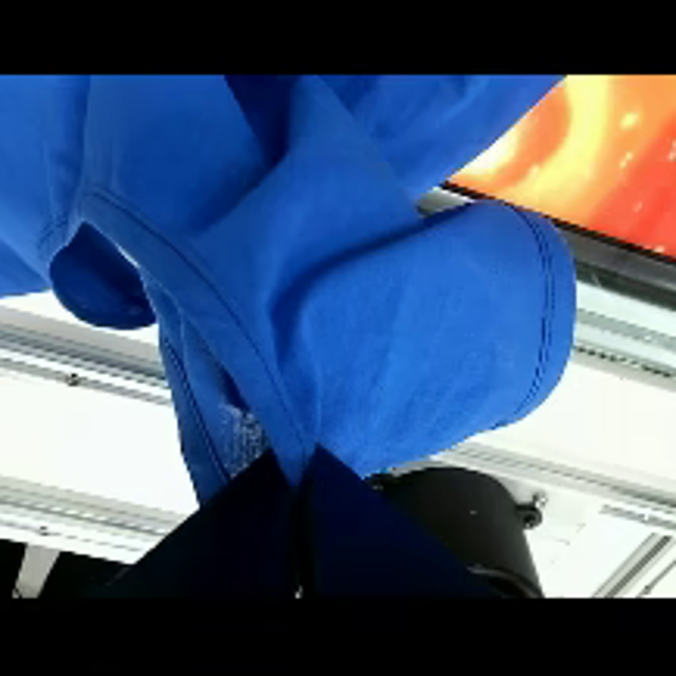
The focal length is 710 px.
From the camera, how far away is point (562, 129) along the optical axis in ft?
1.09

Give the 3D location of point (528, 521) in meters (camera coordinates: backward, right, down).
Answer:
(-0.466, 0.123, 0.119)

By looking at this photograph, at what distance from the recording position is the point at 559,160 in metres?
0.34

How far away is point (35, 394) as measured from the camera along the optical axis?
1.346ft

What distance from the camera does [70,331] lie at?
15.37 inches

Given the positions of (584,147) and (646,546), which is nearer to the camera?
(584,147)

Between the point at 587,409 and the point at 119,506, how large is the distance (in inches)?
12.09

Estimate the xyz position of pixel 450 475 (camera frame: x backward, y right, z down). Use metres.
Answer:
(-0.443, 0.069, 0.085)

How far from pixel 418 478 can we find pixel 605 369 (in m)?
0.12

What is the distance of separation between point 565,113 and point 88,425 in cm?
31.1

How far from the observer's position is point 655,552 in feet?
1.69

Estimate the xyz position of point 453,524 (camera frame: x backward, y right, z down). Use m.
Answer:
(-0.407, 0.066, 0.107)

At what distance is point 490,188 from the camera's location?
0.35m

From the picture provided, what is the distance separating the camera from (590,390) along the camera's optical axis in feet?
1.38

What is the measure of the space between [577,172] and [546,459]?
7.39 inches

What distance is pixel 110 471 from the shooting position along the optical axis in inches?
17.88

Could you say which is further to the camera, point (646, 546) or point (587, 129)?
point (646, 546)

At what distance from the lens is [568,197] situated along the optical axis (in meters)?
0.35

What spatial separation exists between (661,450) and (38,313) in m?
0.38

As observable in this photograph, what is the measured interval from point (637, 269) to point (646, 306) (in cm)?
2.4

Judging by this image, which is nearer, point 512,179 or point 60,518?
point 512,179
